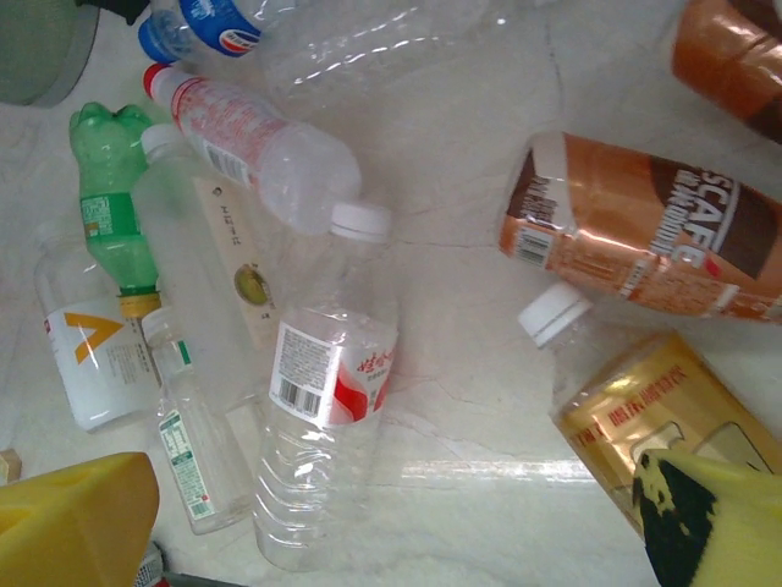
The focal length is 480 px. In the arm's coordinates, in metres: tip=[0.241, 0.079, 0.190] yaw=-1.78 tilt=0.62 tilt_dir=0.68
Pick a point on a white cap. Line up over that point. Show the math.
White cap: at (560, 306)
Going straight down, the gripper lands at: (543, 349)
Gap right in the picture ≈ 0.006 m
Gap up in the picture ≈ 0.020 m
Picture right, in the arm's axes = (cos(yaw), sin(yaw)) = (cos(-1.78), sin(-1.78)) = (-0.208, -0.978)
Picture up, in the arm's axes = (-sin(yaw), cos(yaw)) = (0.978, -0.208)
Move = gap right · picture right + gap up · picture up = 0.006 · (-0.208, -0.978) + 0.020 · (0.978, -0.208) = (0.018, -0.010) m
Target = tip + move = (0.241, 0.079) + (0.018, -0.010) = (0.259, 0.069) m
Length of the move = √(0.018² + (-0.010)²) = 0.021 m
Lined up before moving (within 0.02 m)? 0.021 ≥ 0.02, so no
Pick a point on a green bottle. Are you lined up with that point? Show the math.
Green bottle: at (104, 137)
Going straight down, the gripper lands at: (543, 349)
Gap right in the picture ≈ -0.310 m
Gap up in the picture ≈ 0.130 m
Picture right, in the arm's axes = (cos(yaw), sin(yaw)) = (cos(-1.78), sin(-1.78)) = (-0.208, -0.978)
Picture up, in the arm's axes = (-sin(yaw), cos(yaw)) = (0.978, -0.208)
Move = gap right · picture right + gap up · picture up = -0.310 · (-0.208, -0.978) + 0.130 · (0.978, -0.208) = (0.192, 0.276) m
Target = tip + move = (0.241, 0.079) + (0.192, 0.276) = (0.433, 0.355) m
Length of the move = √(0.192² + 0.276²) = 0.336 m
Lined up (within 0.02 m)? 0.336 ≥ 0.02, so no
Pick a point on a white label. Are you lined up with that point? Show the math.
White label: at (177, 445)
Going straight down, the gripper lands at: (543, 349)
Gap right in the picture ≈ -0.240 m
Gap up in the picture ≈ -0.086 m
Picture right, in the arm's axes = (cos(yaw), sin(yaw)) = (cos(-1.78), sin(-1.78)) = (-0.208, -0.978)
Picture up, in the arm's axes = (-sin(yaw), cos(yaw)) = (0.978, -0.208)
Move = gap right · picture right + gap up · picture up = -0.240 · (-0.208, -0.978) + (-0.086) · (0.978, -0.208) = (-0.034, 0.253) m
Target = tip + move = (0.241, 0.079) + (-0.034, 0.253) = (0.207, 0.332) m
Length of the move = √((-0.034)² + 0.253²) = 0.255 m
Lined up (within 0.02 m)? 0.255 ≥ 0.02, so no
